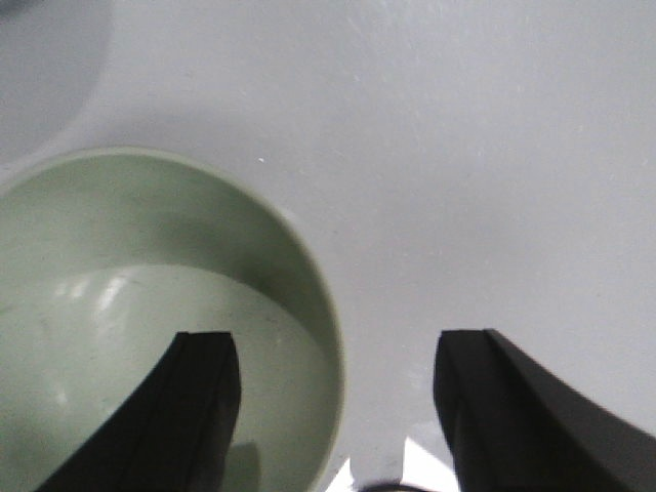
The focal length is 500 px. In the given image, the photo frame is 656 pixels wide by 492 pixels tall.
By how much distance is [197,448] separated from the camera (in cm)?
8.0

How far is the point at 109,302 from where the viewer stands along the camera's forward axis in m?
0.193

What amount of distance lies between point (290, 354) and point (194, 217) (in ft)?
0.197

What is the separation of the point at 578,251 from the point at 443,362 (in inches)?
4.90

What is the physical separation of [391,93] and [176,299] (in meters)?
0.120

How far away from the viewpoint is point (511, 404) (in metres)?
0.089

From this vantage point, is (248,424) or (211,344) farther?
(248,424)

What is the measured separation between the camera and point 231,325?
194 millimetres

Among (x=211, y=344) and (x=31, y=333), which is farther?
(x=31, y=333)

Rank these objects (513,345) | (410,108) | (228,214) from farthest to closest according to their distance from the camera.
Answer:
(410,108), (228,214), (513,345)

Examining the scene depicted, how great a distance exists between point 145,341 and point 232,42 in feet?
0.421

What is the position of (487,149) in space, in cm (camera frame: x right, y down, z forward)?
(6.7, -3.5, 20.8)

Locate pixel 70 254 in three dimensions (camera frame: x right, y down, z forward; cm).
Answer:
(-8.9, 0.7, 17.9)

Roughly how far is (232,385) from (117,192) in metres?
0.089

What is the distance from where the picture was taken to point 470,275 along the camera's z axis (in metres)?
0.206

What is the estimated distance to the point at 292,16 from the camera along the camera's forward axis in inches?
8.45

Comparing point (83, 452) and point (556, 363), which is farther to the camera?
point (556, 363)

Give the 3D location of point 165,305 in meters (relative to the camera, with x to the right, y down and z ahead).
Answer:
(-0.061, 0.028, 0.195)

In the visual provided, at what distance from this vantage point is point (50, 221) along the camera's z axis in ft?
0.543

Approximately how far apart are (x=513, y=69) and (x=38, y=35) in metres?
0.204

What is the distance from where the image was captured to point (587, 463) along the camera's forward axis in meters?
0.069

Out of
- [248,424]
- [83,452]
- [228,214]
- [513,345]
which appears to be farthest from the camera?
[248,424]

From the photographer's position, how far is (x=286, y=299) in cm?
18.2
